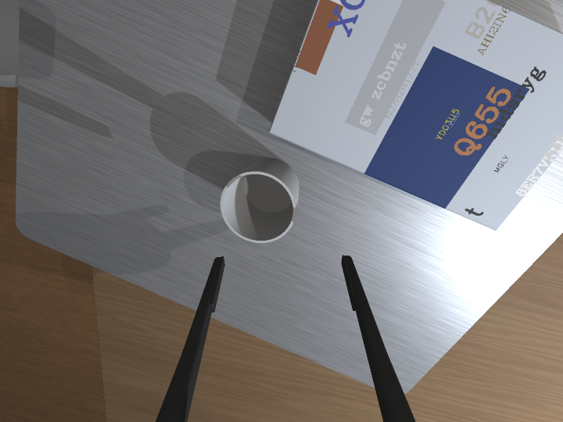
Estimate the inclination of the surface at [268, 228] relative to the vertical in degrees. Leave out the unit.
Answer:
2
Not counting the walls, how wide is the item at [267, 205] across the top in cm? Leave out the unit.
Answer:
5
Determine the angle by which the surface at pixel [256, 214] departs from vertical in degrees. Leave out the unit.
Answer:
4
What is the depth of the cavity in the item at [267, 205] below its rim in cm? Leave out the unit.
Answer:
5
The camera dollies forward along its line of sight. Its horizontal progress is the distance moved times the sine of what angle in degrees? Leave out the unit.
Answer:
24
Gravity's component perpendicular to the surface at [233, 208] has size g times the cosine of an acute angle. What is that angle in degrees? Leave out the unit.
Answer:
88
